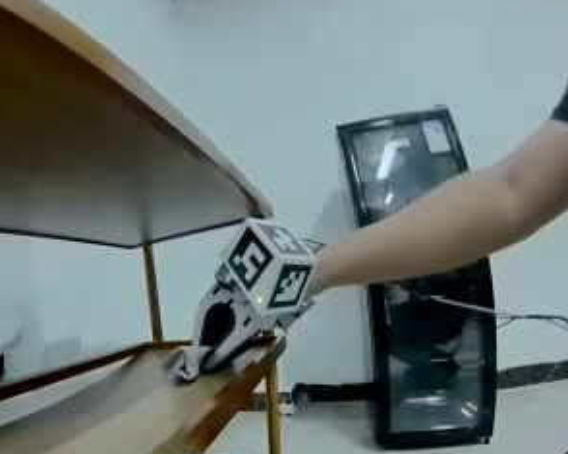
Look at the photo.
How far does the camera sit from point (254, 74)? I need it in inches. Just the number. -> 60.8
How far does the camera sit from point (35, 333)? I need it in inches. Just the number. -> 15.1
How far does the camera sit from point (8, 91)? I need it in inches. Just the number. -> 4.2
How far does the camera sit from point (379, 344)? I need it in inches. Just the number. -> 34.8
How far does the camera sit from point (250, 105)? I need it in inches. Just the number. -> 59.3
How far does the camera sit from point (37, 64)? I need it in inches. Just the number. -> 4.0
